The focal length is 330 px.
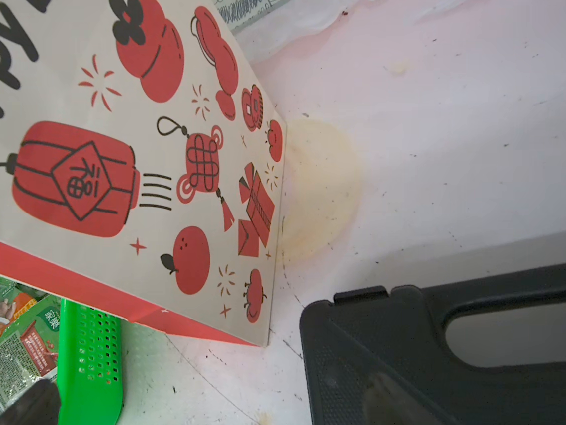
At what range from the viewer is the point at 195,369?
11.43 inches

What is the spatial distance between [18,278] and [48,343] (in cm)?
22.2

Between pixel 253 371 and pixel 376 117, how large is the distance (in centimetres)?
23.0

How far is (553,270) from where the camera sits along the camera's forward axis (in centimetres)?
20.3

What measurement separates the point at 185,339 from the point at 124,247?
0.601 ft

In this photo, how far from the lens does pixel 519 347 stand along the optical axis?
0.741 ft

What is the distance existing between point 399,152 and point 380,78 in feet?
0.264

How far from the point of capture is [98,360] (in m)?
0.269

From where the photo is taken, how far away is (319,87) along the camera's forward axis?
0.367 m

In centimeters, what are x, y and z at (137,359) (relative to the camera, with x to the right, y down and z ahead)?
(-14.6, 13.8, 31.5)

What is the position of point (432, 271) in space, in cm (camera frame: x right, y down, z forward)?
(9.8, 3.7, 26.0)

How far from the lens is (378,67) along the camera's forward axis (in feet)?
1.140

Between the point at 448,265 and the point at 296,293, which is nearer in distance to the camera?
the point at 448,265

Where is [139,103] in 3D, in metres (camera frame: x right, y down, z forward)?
(-0.075, -0.053, 0.161)

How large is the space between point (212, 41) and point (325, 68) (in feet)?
0.574

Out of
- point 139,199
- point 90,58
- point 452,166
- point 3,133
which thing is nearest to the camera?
point 3,133

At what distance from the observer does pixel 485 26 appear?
322mm

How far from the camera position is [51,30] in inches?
4.65

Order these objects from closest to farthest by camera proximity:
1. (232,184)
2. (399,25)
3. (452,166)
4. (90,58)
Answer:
(90,58) → (232,184) → (452,166) → (399,25)

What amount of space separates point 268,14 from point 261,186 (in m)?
0.288

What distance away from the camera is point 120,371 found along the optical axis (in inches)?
11.84

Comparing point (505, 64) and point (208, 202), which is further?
point (505, 64)

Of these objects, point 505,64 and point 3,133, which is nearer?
point 3,133
